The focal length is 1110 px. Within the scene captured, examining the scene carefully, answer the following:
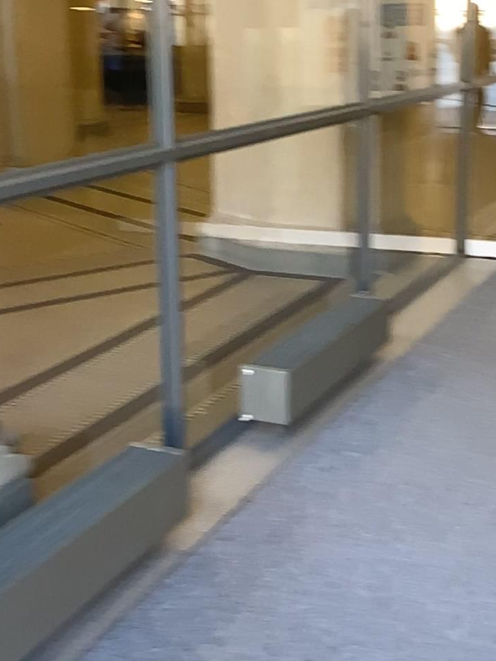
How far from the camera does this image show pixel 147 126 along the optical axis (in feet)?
11.4

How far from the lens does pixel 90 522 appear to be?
2.97m

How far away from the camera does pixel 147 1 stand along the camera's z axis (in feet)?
11.1

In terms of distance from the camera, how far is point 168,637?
2.88m

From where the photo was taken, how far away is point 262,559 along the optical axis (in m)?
3.26

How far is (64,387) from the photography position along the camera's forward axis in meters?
4.72

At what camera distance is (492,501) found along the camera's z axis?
3593 millimetres

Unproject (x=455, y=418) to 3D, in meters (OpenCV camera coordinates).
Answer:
(0.81, 0.34, 4.33)

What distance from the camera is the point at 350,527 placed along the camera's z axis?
3445 mm

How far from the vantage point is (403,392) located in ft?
15.2

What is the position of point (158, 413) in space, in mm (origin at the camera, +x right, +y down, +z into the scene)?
(-289, 265, 3623)
